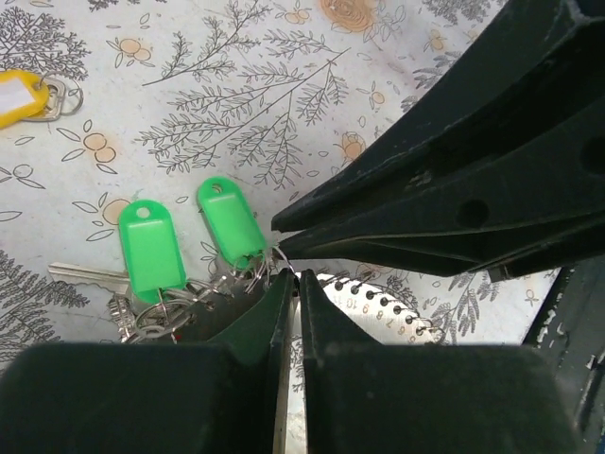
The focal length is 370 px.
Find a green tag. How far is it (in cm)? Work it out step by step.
Pixel: (149, 245)
Edges: (125, 257), (177, 244)
Apparent size = √((177 − 125)² + (257 − 244)²) = 54 px
Real size ≈ 2.2 cm
Depth = focal length × real size ÷ apparent size = 370 × 2.2 ÷ 54 = 15.1 cm
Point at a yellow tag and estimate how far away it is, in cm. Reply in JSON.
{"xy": [22, 101], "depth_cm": 15.9}
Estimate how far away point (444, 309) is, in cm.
20.3
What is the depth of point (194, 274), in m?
0.165
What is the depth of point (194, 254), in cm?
16.7
